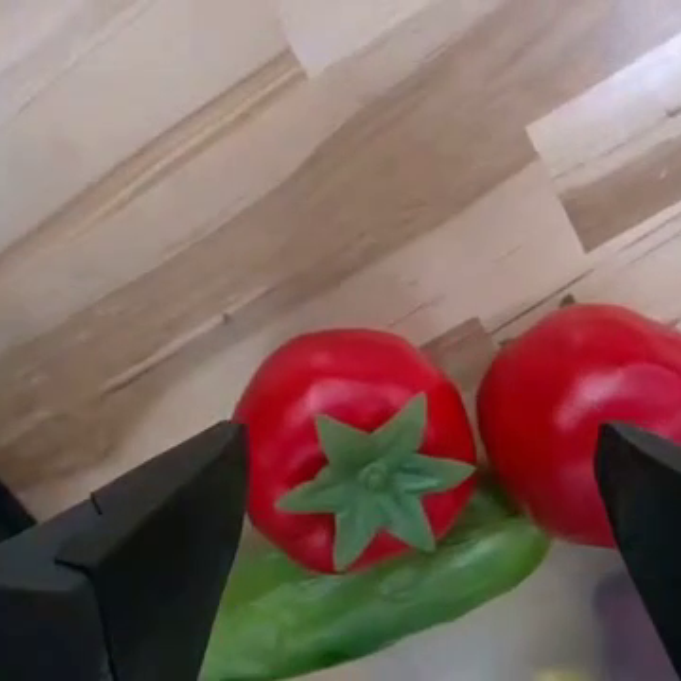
Prompt: Is the tomato near (x=356, y=449) off the gripper's direction of travel by a distance greater than 4 cm?
Response: no

Prompt: Which 3D move takes the tomato near (x=356, y=449) to the cucumber near (x=381, y=587), stated as camera left/right, up/down and forward/back distances? (in centimetres) Round it.
Response: right by 1 cm, down by 5 cm and forward by 5 cm

